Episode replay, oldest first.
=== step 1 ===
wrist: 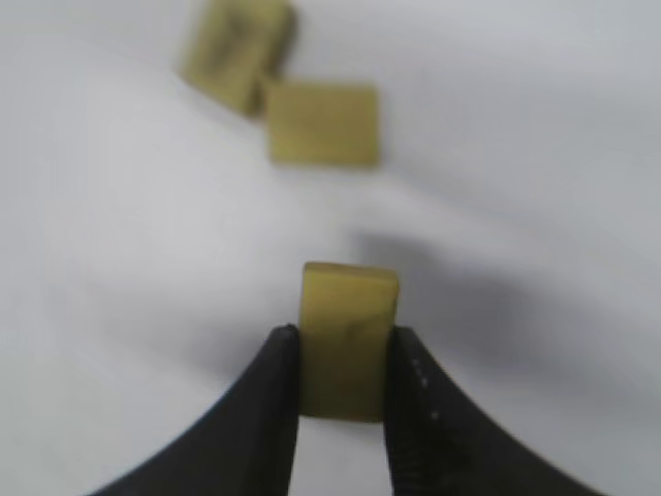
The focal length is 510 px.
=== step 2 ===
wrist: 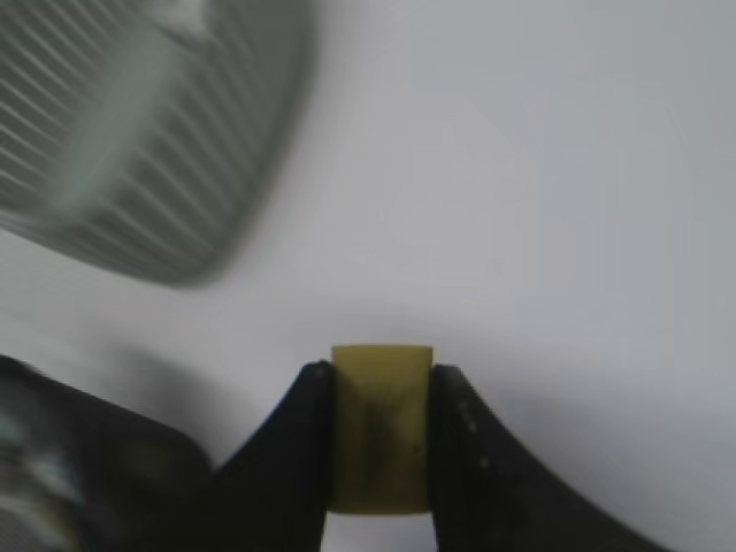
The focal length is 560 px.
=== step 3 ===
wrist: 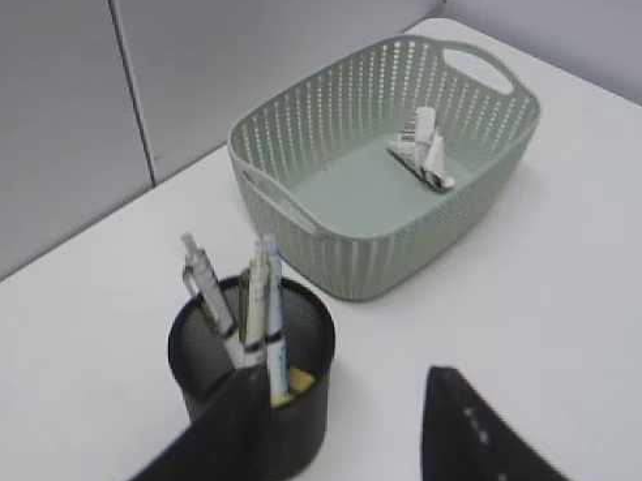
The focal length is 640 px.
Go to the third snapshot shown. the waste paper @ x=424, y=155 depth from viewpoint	52.7cm
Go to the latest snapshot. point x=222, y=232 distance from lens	49.3cm
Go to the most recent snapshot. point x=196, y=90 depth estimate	50.8cm
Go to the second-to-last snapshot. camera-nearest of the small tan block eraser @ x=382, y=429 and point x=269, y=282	the small tan block eraser @ x=382, y=429
